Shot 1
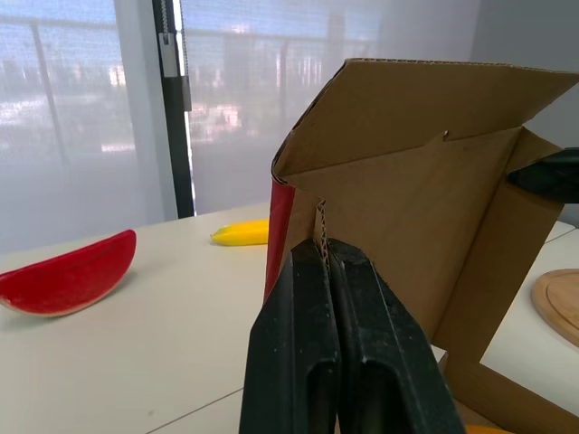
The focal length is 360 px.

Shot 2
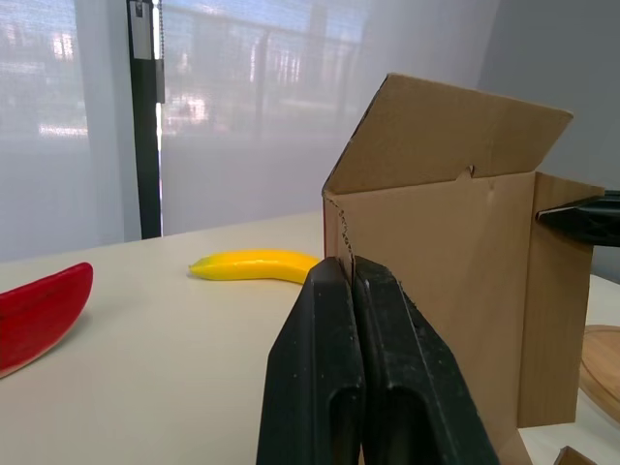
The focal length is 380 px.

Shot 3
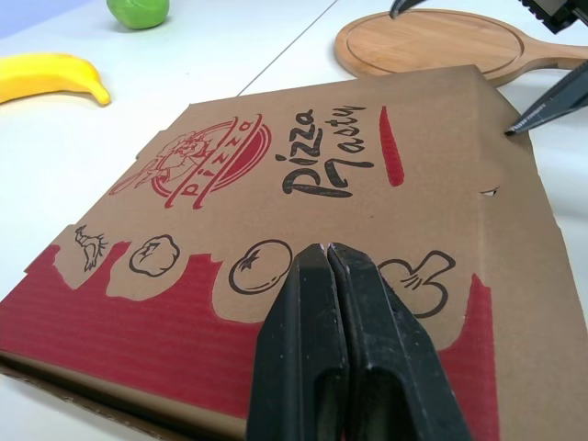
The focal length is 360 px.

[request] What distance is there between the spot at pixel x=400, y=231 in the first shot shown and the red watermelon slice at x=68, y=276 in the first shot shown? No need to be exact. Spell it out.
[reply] Three hundred sixty millimetres.
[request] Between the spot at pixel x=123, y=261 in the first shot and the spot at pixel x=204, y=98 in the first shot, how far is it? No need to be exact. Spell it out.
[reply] Four hundred sixty-nine millimetres.
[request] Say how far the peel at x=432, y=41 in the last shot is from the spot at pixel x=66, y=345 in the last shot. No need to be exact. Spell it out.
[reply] Four hundred ten millimetres.
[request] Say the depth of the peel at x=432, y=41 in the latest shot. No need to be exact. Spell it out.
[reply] Three hundred seventy-nine millimetres.
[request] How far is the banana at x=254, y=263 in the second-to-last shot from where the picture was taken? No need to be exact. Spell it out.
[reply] Four hundred seventy-two millimetres.
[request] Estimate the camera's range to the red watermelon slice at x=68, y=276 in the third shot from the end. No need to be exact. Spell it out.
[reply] Three hundred seventy-eight millimetres.
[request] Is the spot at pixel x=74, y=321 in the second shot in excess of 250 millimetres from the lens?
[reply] Yes.
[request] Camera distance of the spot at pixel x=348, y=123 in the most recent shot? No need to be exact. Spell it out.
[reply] One hundred eighty-two millimetres.
